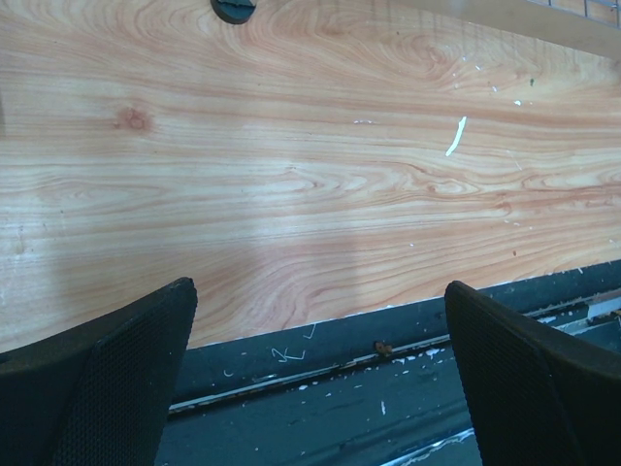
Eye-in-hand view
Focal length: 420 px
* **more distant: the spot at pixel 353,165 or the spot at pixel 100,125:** The spot at pixel 353,165
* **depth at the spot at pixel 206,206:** 21.7 centimeters
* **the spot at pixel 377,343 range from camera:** 28.3 centimeters
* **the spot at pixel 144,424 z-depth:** 10.9 centimeters
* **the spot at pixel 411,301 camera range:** 27.4 centimeters
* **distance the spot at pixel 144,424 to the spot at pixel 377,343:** 19.7 centimeters
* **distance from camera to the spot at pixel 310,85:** 24.4 centimeters
